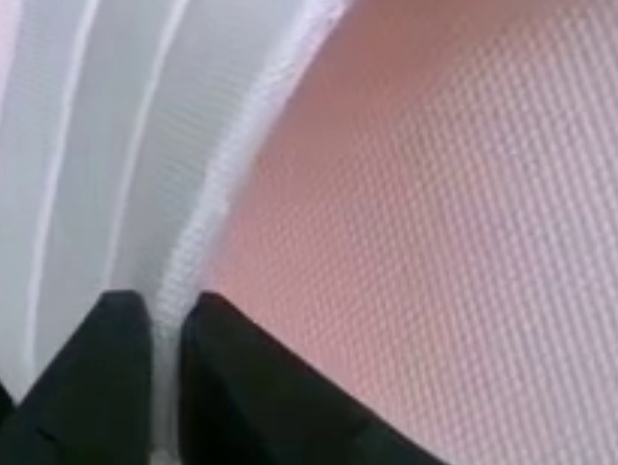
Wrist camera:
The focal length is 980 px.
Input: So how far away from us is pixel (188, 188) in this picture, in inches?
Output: 4.4
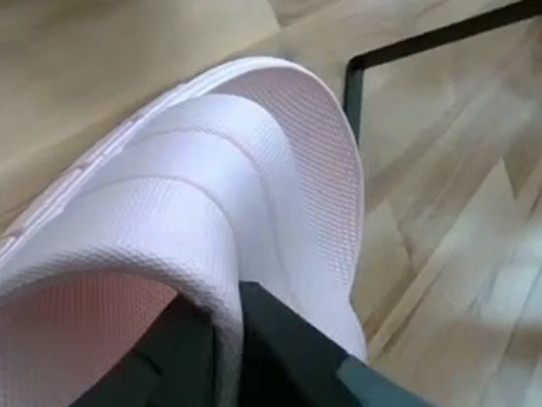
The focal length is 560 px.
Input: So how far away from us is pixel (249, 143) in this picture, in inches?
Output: 6.1
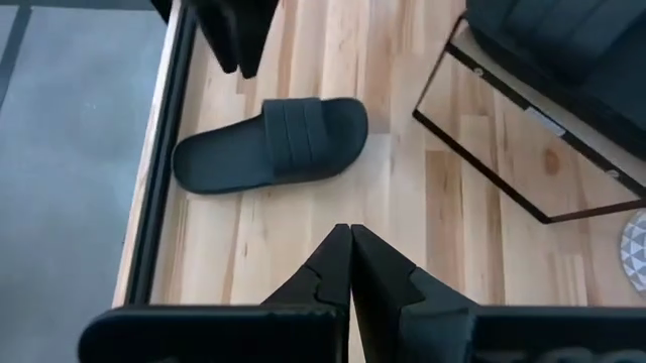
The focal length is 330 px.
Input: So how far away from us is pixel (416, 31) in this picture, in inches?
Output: 17.8
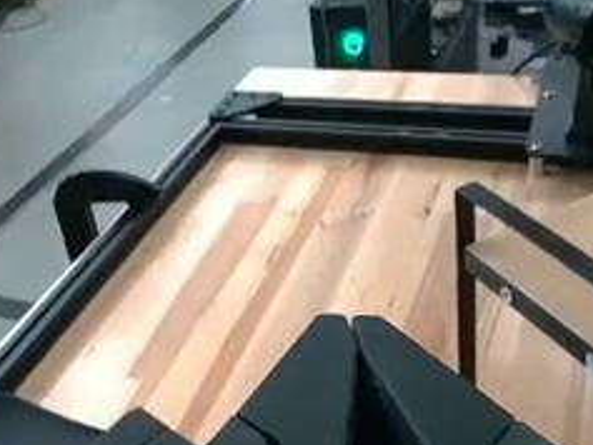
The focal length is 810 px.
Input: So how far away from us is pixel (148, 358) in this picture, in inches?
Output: 22.6
